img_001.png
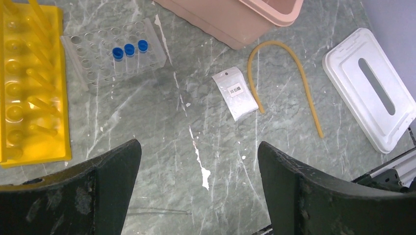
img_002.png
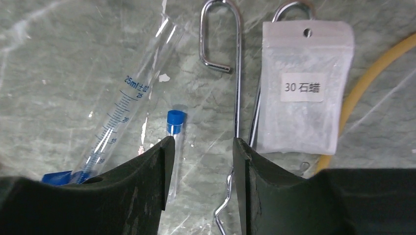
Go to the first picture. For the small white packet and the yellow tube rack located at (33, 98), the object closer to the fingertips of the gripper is the yellow tube rack.
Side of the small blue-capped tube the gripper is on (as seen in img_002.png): right
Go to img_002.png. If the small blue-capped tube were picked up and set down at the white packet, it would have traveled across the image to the right.
